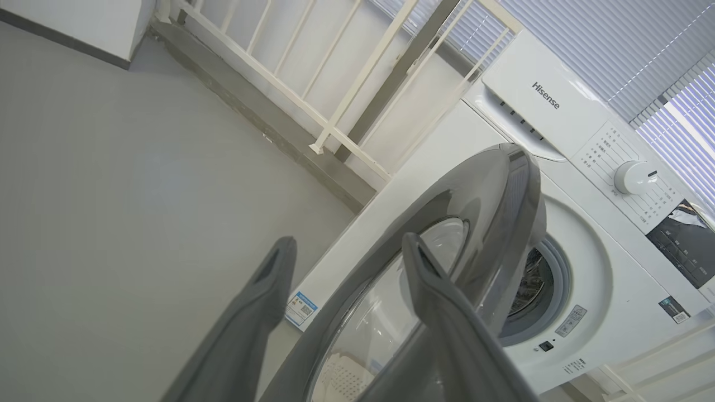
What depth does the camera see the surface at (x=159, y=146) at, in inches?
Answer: about 34.3 in
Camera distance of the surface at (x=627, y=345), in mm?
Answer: about 496 mm
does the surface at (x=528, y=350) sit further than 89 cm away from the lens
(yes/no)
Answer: no
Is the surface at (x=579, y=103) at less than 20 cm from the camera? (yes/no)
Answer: no
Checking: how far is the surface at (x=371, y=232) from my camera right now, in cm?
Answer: about 56.1 cm
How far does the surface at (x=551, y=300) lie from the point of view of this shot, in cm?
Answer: about 51.5 cm
